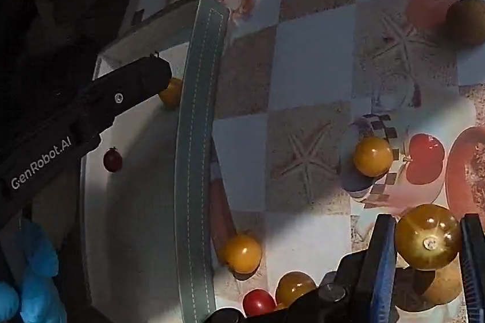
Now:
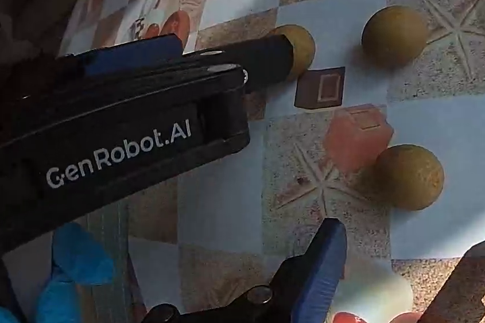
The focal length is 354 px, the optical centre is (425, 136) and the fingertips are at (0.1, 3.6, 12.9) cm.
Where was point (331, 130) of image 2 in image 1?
[410, 4]
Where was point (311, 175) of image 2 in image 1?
[395, 34]
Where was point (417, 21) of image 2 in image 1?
out of view
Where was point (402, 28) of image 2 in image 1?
out of view
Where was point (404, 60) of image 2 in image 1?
out of view
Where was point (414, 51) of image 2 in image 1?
out of view
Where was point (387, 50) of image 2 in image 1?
out of view
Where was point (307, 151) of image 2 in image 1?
[391, 18]
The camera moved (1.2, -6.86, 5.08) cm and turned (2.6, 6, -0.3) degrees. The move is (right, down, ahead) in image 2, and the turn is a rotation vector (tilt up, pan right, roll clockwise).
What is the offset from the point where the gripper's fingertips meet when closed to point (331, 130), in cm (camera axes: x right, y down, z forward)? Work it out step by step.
Same point in image 1: (410, 4)
Lens distortion: too large to triangulate
Estimated depth ≈ 15.4 cm
Right of the camera = (x - centre x) × depth / focal length = (331 - 425) × 15.4 / 354 = -4.1 cm
Down from the camera = (y - centre y) × depth / focal length = (130 - 136) × 15.4 / 354 = -0.3 cm
From the fingertips = (right, down, depth) - fingertips = (-4.1, -0.3, 15.4) - (0.1, 3.6, 12.9) = (-4.2, -3.9, 2.5) cm
Between the fingers? no
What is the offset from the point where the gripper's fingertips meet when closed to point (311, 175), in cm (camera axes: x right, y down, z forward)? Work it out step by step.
Same point in image 1: (395, 34)
Lens distortion: small
Without the rotation = (395, 34) rotated by (-2.6, -6, 0.3) degrees = (358, 50)
Shift in y = 50 - 175 = -125 px
Pixels from centre = 50 - 136 = -86 px
Depth = (focal length × move down - pixels from centre × move ahead) / shift = (354 × (-6.86) - (-86) × 5.08) / (-125) = (-2428.44 - (-436.88)) / (-125) = -1991.56 / (-125) = 15.9 cm
Right of the camera ≈ -5.3 cm
Down from the camera ≈ 1.8 cm
From the fingertips = (right, down, depth) - fingertips = (-5.3, 1.8, 15.9) - (0.1, 3.6, 12.9) = (-5.4, -1.8, 3.0) cm
Between the fingers? no
